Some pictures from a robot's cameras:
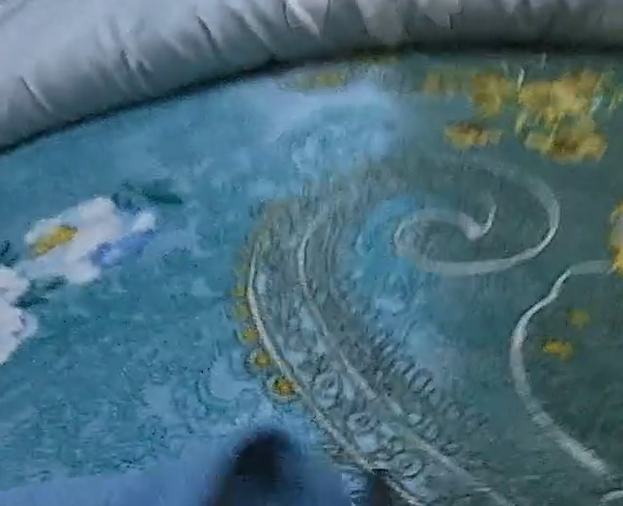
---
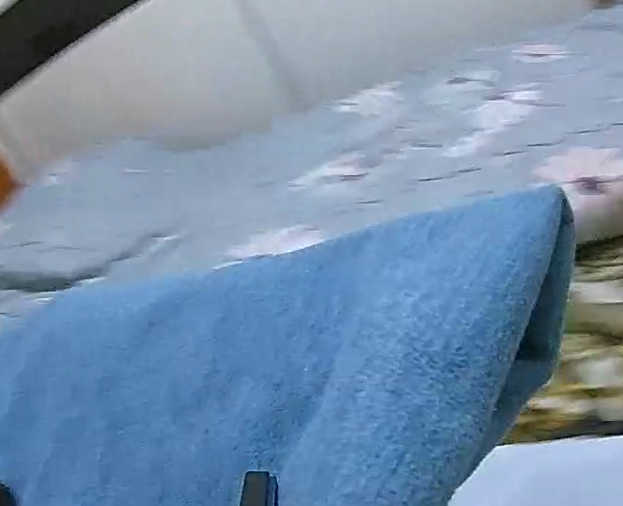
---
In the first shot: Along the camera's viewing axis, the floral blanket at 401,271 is 24.6 centimetres out.
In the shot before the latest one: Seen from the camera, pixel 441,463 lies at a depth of 17.6 centimetres.
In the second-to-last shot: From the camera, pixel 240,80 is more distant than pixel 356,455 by 25.4 centimetres.
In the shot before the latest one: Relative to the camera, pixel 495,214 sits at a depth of 26.3 centimetres.
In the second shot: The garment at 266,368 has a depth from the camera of 13.8 centimetres.
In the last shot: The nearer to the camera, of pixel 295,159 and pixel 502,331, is pixel 502,331.
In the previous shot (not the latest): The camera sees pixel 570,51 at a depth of 38.3 centimetres.
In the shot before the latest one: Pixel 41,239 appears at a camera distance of 33.8 centimetres.
